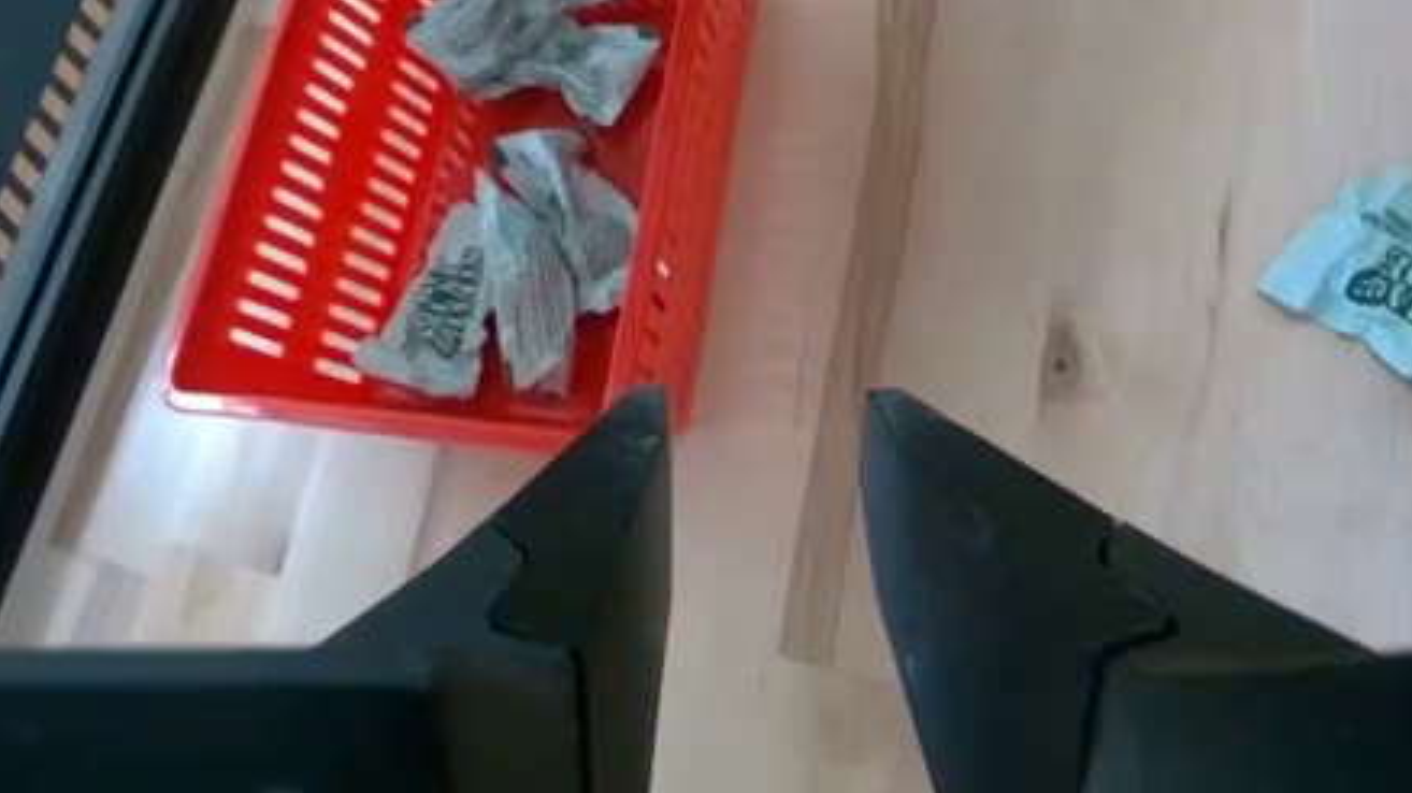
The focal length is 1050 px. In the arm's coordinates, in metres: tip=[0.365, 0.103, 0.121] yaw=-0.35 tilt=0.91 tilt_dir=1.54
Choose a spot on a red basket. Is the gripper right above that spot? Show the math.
Red basket: at (365, 143)
Going straight down, the gripper lands at: (944, 610)
Error right in the picture ≈ -0.129 m
Error up in the picture ≈ 0.119 m
Picture right, in the arm's axes = (cos(yaw), sin(yaw)) = (cos(-0.35), sin(-0.35)) = (0.939, -0.343)
Picture up, in the arm's axes = (-sin(yaw), cos(yaw)) = (0.343, 0.939)
Move = error right × picture right + error up × picture up = -0.129 × (0.939, -0.343) + 0.119 × (0.343, 0.939) = (-0.080, 0.156) m
New position = tip + move = (0.365, 0.103) + (-0.080, 0.156) = (0.285, 0.259) m
Length of the move = √((-0.080)² + 0.156²) = 0.175 m
Lined up (within 0.02 m)? 0.175 ≥ 0.02, so no
